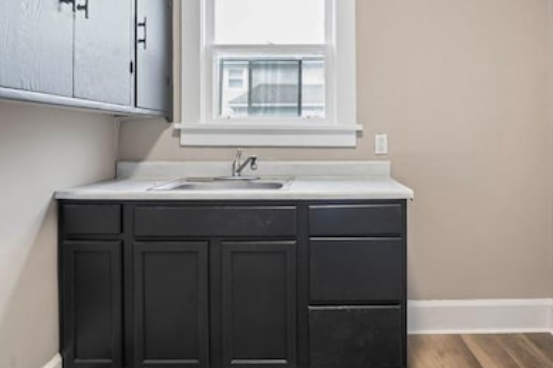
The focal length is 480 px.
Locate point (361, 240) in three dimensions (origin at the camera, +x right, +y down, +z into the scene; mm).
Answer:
(391, 254, 2185)

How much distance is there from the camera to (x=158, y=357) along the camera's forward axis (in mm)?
2288

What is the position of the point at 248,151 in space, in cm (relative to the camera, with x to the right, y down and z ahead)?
(-16, -20, 287)

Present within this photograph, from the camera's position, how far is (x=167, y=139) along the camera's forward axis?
291 centimetres

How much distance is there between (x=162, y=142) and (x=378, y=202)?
1.40m

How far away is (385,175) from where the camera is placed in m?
2.78

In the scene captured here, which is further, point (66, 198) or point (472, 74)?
point (472, 74)

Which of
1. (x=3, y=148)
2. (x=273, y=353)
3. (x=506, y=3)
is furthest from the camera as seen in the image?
(x=506, y=3)

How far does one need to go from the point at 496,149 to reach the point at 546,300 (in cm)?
93

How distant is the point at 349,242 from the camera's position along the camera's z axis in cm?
219

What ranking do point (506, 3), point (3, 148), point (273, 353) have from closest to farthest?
1. point (3, 148)
2. point (273, 353)
3. point (506, 3)

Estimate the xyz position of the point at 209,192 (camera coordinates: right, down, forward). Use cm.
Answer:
(-30, 3, 222)

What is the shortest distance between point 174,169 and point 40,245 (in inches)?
35.4

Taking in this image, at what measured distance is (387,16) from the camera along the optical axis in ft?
8.91

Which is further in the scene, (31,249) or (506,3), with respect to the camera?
(506,3)

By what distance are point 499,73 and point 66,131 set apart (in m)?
2.37

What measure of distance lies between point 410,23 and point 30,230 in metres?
2.21

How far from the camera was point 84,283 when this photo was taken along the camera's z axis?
7.52 feet

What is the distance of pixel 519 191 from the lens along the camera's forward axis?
9.01ft

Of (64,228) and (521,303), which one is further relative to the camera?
(521,303)

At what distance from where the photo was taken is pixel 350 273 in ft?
7.20

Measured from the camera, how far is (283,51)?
2.81m

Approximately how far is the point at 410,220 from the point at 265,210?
1.05 meters
